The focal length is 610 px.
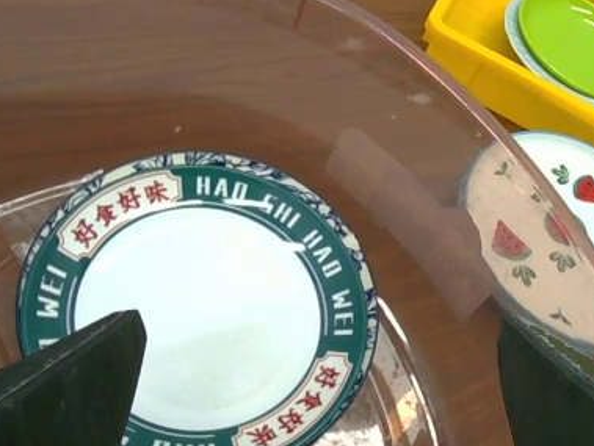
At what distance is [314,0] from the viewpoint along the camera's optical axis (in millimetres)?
350

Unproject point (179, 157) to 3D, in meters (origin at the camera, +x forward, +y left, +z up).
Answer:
(0.431, 0.080, 0.045)

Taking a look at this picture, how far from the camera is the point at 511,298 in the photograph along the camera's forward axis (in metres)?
0.34

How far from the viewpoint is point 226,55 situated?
39.2cm

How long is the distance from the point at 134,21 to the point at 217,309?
0.589ft

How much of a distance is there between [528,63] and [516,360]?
20.18 inches

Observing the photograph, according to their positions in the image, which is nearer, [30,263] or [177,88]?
[30,263]

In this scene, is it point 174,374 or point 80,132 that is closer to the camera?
point 174,374

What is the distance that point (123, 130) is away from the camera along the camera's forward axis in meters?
0.46

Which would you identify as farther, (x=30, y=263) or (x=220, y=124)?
(x=220, y=124)

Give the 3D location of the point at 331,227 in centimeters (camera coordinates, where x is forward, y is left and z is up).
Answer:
(42.2, -2.4, -0.3)

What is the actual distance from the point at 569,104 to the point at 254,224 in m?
0.30

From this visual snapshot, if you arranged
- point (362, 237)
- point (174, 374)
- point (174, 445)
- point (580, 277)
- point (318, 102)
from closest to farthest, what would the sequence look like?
point (580, 277) → point (174, 445) → point (174, 374) → point (318, 102) → point (362, 237)

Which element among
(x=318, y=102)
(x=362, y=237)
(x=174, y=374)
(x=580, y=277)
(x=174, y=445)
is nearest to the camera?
(x=580, y=277)

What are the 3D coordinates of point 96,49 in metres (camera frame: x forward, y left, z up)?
(0.376, 0.119, 0.104)

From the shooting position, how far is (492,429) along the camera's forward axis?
0.40 meters

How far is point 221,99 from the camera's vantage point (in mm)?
430

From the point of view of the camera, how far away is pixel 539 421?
0.11 meters

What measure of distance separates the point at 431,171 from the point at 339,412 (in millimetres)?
154

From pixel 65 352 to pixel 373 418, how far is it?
30.3cm

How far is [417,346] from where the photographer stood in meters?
0.42

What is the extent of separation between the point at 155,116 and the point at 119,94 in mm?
49

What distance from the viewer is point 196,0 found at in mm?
356
